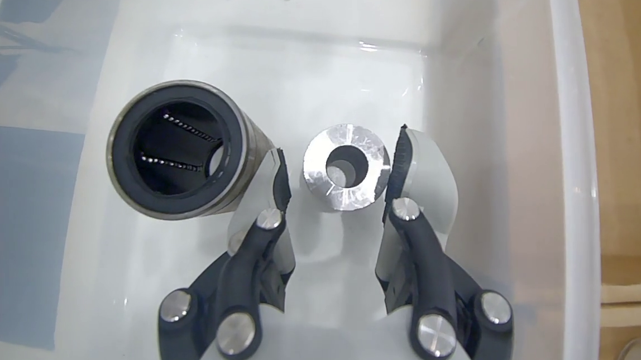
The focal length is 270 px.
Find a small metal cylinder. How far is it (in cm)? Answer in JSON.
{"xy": [177, 168], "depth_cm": 11.7}
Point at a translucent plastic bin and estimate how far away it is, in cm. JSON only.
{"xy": [455, 35], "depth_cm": 15.2}
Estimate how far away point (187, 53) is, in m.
0.17
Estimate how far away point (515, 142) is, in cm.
9.8
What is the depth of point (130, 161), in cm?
9.3
